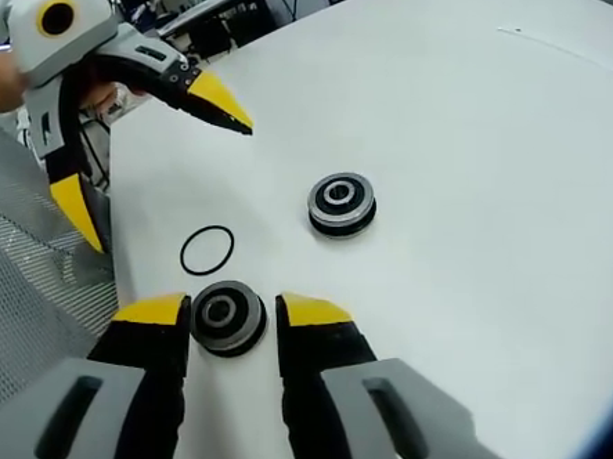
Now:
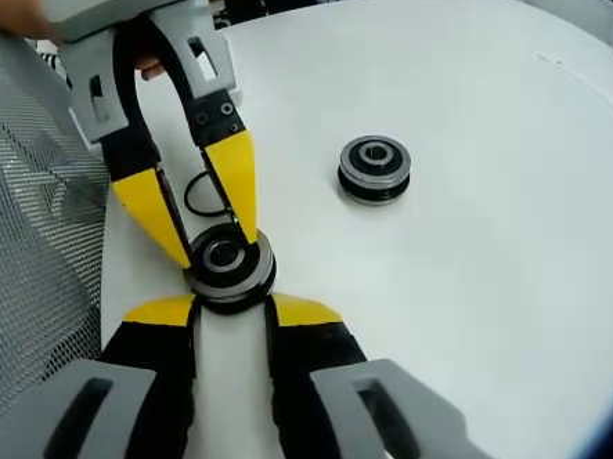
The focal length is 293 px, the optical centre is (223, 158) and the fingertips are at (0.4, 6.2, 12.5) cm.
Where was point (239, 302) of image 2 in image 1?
[237, 348]
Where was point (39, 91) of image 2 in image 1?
[28, 177]
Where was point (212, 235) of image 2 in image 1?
[208, 294]
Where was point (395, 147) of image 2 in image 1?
[356, 181]
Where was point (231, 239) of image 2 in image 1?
[224, 296]
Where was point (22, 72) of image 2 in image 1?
[9, 163]
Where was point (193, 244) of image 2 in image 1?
[193, 303]
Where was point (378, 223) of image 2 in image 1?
[352, 253]
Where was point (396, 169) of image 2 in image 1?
[360, 202]
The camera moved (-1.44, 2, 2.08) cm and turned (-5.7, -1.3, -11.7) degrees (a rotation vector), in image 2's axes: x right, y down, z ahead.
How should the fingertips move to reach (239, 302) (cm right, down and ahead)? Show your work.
Same point in image 1: (237, 348)
Lens distortion: too large to triangulate
Depth by eye ≈ 11.4 cm
Right of the camera ≈ 0.7 cm
Down from the camera ≈ 6.1 cm
Offset = (right, down, depth) - fingertips = (0.7, 6.1, 11.4) - (0.4, 6.2, 12.5) = (0.3, -0.1, -1.1) cm
Between the fingers? yes
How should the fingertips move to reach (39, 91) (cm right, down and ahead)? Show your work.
Same point in image 1: (28, 177)
Lens distortion: too large to triangulate
Depth by eye ≈ 23.3 cm
Right of the camera ≈ -17.5 cm
Down from the camera ≈ -6.3 cm
Offset = (right, down, depth) - fingertips = (-17.5, -6.3, 23.3) - (0.4, 6.2, 12.5) = (-17.9, -12.5, 10.8) cm
Between the fingers? no
